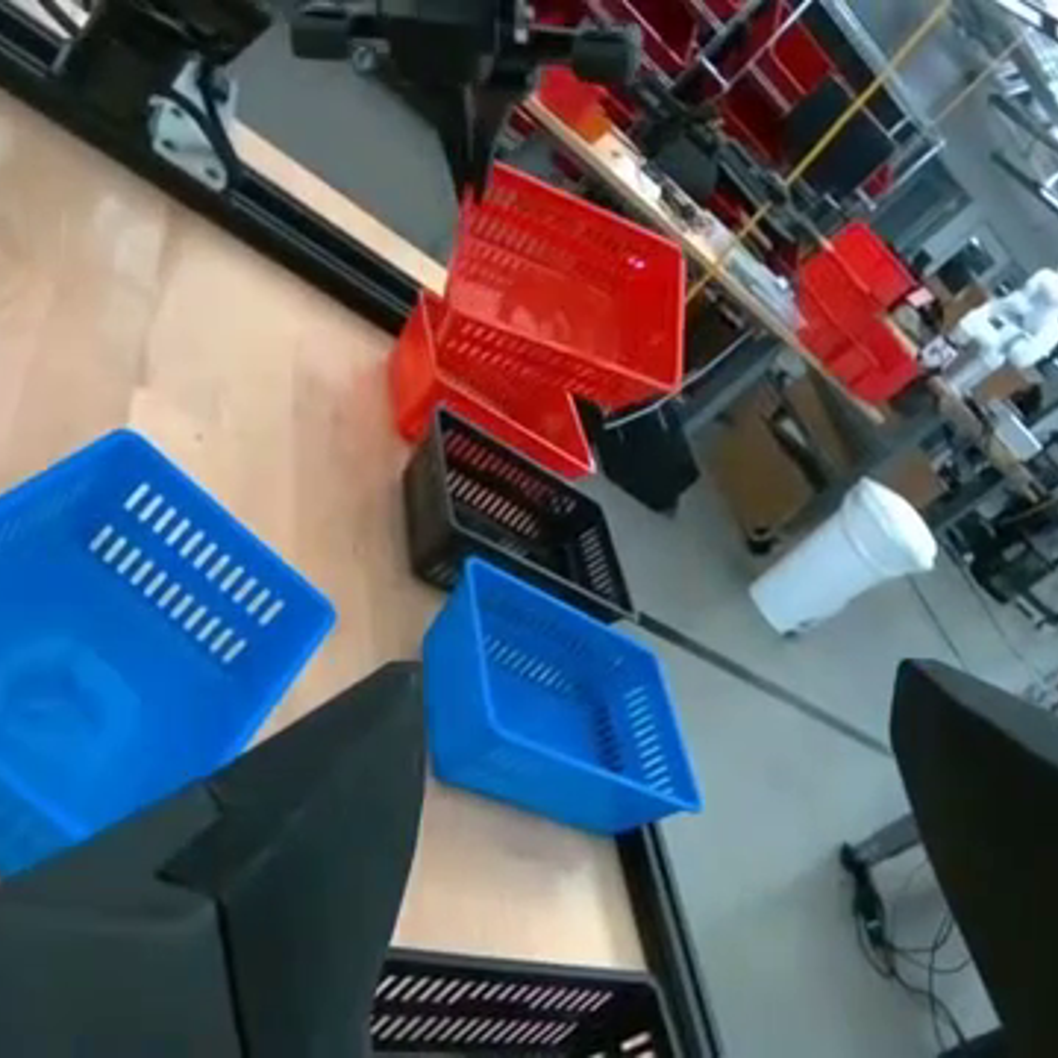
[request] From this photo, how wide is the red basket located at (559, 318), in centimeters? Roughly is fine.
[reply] I'd put it at 17 centimeters.
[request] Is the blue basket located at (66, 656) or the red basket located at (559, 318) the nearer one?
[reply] That's the blue basket.
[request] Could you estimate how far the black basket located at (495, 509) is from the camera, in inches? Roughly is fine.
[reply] The black basket located at (495, 509) sits about 25 inches away.
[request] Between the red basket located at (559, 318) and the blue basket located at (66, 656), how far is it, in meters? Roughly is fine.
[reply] Just about 0.47 meters.
